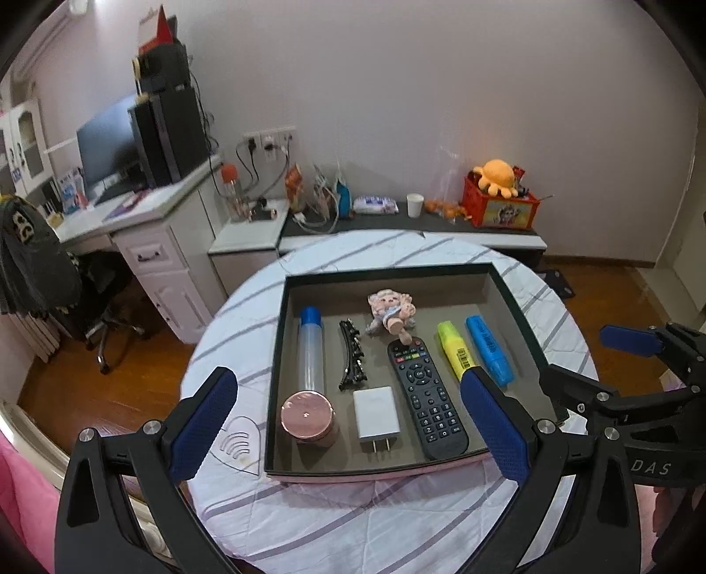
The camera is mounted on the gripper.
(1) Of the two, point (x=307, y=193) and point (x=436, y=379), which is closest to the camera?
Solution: Point (x=436, y=379)
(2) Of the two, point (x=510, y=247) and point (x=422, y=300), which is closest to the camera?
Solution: Point (x=422, y=300)
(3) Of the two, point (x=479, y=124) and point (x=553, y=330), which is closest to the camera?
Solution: Point (x=553, y=330)
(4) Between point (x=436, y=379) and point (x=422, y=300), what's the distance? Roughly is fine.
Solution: 5 inches
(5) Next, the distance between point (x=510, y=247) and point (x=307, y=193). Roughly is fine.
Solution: 37 inches
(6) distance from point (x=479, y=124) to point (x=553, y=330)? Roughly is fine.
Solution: 42 inches
